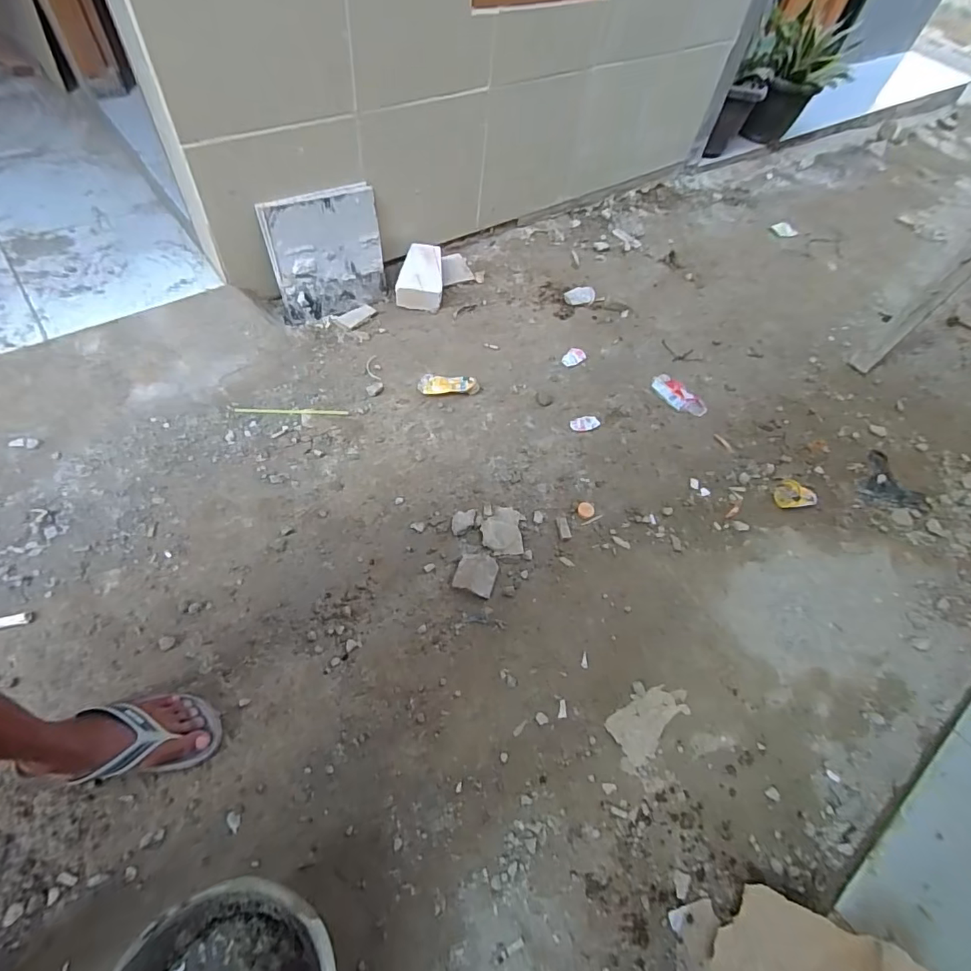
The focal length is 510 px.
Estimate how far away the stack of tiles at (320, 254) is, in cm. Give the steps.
Opposite edges: (311, 193), (336, 316)
True span ~ 32.8 cm
Span in pixels = sqrt((336 - 311)**2 + (316 - 193)**2) = 126 px
Depth = focal length * true span / span in pixels = 510 * 32.8 / 126 = 132.8 cm
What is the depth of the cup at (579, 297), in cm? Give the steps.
Opposite edges: (563, 297), (596, 296)
True span ~ 10.3 cm
Span in pixels = sqrt((596 - 563)**2 + (297 - 296)**2) = 33 px
Depth = focal length * true span / span in pixels = 510 * 10.3 / 33 = 159.2 cm
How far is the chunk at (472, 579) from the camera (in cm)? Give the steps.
Opposite edges: (484, 553), (469, 593)
True span ~ 8.8 cm
Span in pixels = sqrt((484 - 469)**2 + (593 - 553)**2) = 43 px
Depth = focal length * true span / span in pixels = 510 * 8.8 / 43 = 104.4 cm
